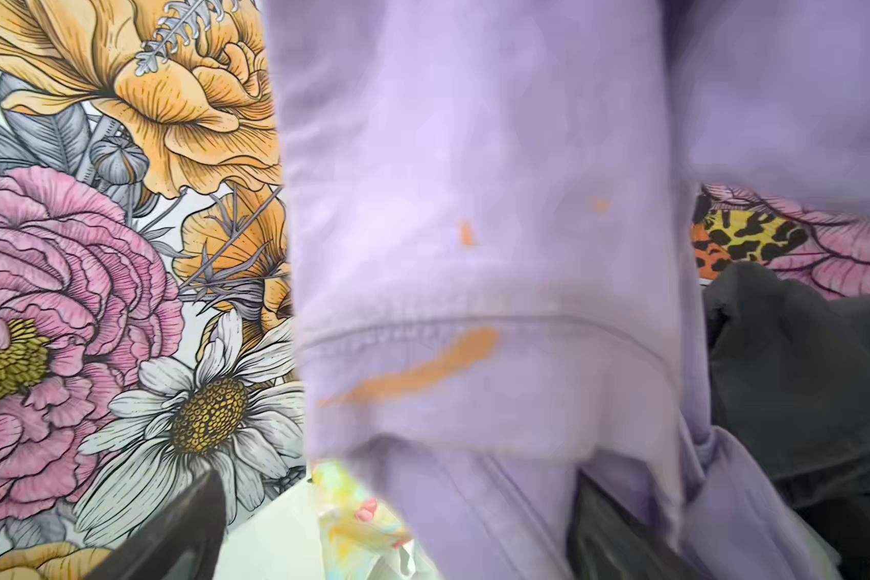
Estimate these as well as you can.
To center on the lavender cloth @ (491, 121), the arm must translate right.
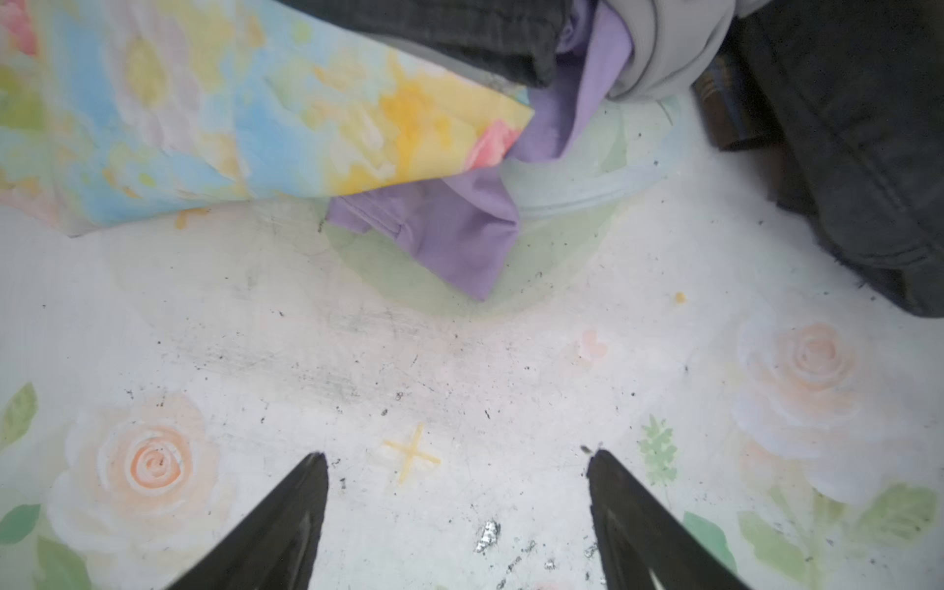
To center on the light grey cloth @ (676, 29), the arm must translate right.
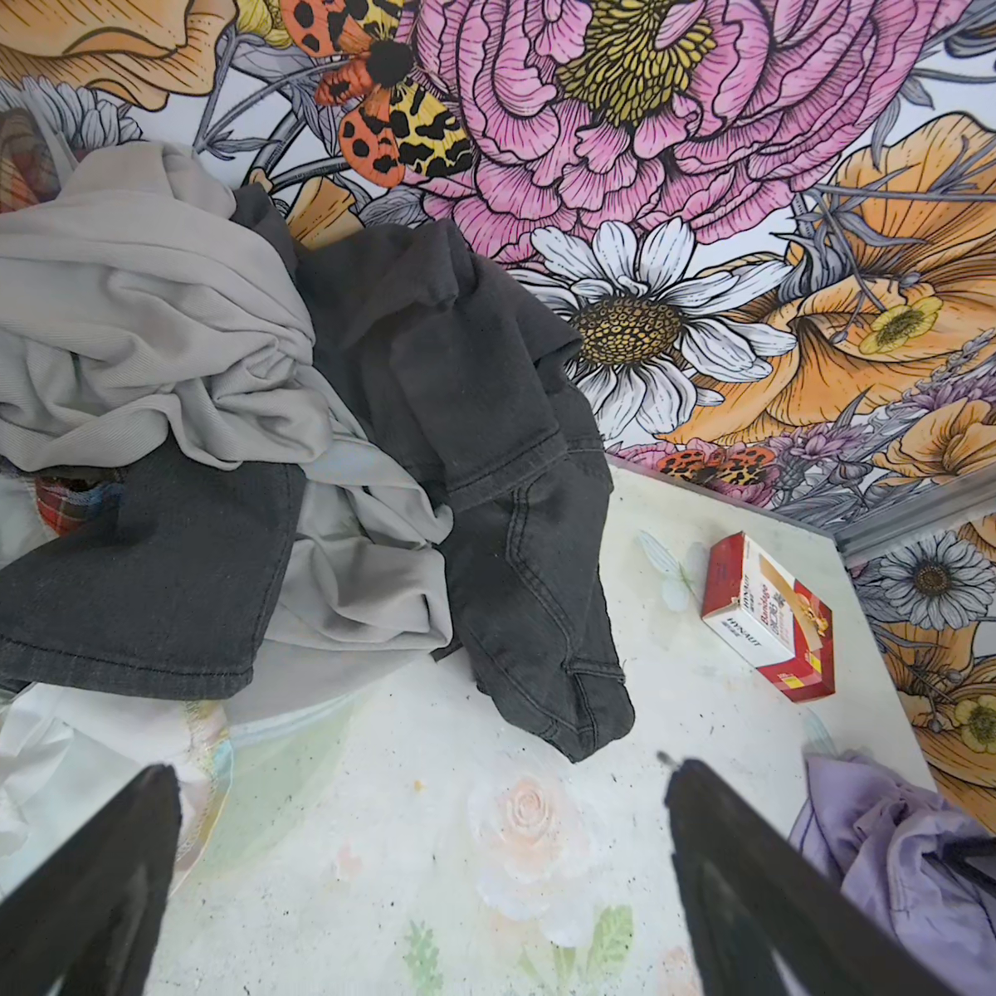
To center on the light grey cloth @ (107, 319), the arm must translate left.
